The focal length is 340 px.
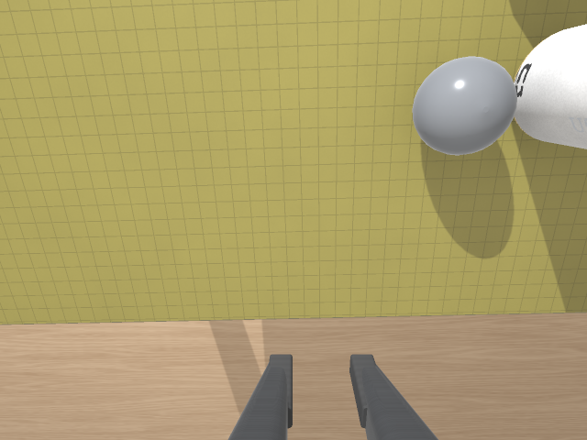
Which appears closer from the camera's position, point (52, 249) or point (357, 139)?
point (357, 139)

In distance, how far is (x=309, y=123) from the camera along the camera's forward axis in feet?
0.593

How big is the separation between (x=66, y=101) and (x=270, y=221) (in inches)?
4.89

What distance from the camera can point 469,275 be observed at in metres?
0.211

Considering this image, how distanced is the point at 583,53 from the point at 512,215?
9.2 centimetres

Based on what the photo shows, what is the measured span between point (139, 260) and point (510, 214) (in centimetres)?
22.2

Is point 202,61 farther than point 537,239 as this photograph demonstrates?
No

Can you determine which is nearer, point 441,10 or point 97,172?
point 441,10

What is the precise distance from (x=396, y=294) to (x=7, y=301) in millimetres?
250

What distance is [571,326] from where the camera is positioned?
52.65 inches

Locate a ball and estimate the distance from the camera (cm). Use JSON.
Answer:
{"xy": [464, 105], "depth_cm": 13.8}

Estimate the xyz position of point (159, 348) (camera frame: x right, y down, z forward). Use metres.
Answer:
(-0.550, 0.527, 1.396)

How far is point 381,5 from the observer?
6.38 inches

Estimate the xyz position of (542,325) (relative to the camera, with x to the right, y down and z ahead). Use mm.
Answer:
(977, 415, 1337)

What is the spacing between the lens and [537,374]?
142.0 centimetres

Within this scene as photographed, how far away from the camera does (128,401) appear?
1496 millimetres

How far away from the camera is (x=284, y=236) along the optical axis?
0.203 metres

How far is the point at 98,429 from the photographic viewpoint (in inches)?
61.21
